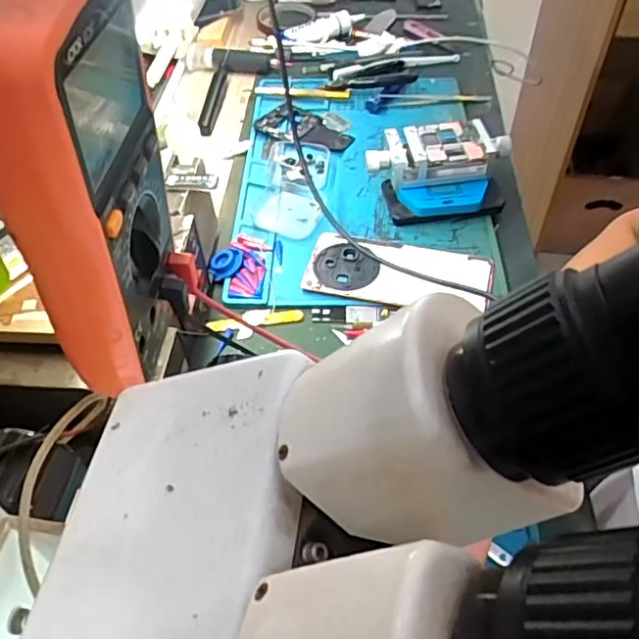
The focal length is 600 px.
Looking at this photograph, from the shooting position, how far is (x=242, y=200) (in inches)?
23.76

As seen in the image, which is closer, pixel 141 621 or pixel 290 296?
pixel 141 621

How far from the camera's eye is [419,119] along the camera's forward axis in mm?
705

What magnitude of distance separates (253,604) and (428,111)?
67.8cm

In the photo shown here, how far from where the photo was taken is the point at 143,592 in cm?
13.8

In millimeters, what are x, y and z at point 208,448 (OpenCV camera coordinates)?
(-29, 34, 158)

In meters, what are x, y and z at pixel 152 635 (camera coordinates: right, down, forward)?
(-0.036, 0.069, 0.130)

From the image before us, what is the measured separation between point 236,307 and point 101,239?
0.290 metres

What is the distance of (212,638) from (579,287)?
102mm

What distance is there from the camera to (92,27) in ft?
0.650

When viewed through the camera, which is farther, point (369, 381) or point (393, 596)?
point (369, 381)

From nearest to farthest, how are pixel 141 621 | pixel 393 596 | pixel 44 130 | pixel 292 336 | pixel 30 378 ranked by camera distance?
pixel 393 596, pixel 141 621, pixel 44 130, pixel 30 378, pixel 292 336

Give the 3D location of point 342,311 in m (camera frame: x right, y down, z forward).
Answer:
(0.020, -0.007, 0.507)

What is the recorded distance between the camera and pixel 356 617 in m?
0.096

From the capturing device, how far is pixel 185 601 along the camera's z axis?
0.131 m

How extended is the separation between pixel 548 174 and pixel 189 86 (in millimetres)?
881

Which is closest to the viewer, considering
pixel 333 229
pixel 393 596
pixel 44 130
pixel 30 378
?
pixel 393 596

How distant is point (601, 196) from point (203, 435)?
4.715 ft

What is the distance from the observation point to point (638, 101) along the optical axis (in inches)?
60.61

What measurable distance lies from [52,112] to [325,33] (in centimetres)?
71.8

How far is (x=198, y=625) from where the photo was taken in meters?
0.126

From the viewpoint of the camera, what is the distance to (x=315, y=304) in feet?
1.683
